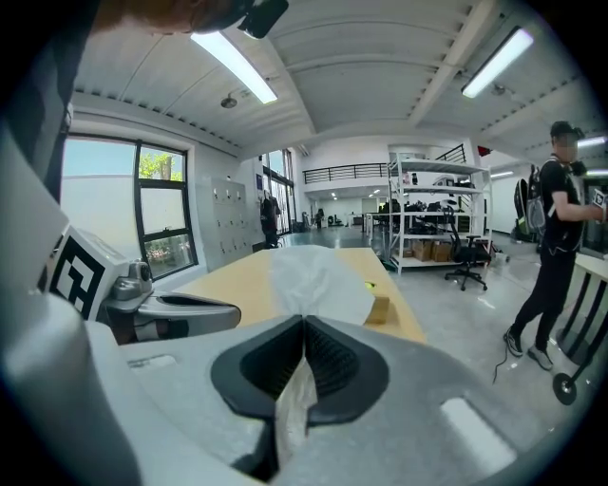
distance between the spot at (x=364, y=121) and the box at (x=380, y=308): 318 centimeters
distance to the spot at (x=191, y=246) minus distance to the spot at (x=433, y=278): 45 centimeters
the spot at (x=292, y=196) behind the spot at (x=362, y=116) (depth): 319 centimeters
depth reading for the box at (x=380, y=308): 31 centimeters
the spot at (x=181, y=263) depth: 208 centimeters
